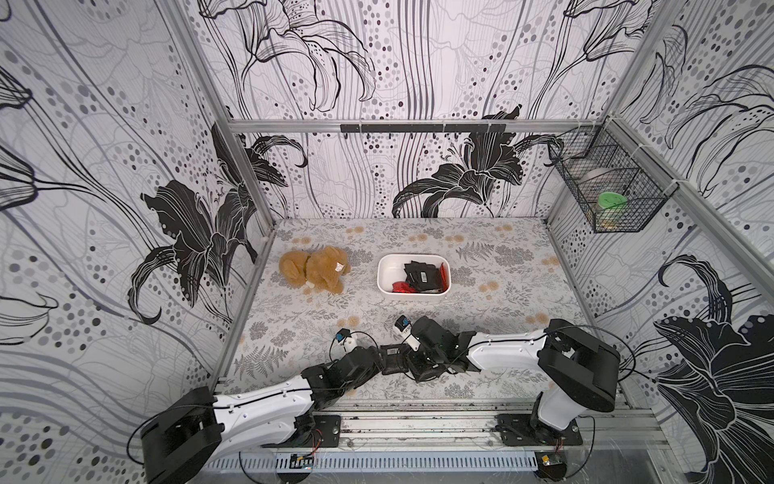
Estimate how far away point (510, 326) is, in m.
0.939
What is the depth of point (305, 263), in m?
0.990
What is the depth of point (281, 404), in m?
0.535
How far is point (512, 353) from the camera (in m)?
0.533
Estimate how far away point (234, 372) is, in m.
0.857
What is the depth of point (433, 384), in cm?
83.0
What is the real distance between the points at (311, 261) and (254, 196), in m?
0.394
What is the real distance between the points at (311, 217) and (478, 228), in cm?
70.7
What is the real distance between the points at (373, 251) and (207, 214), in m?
0.551
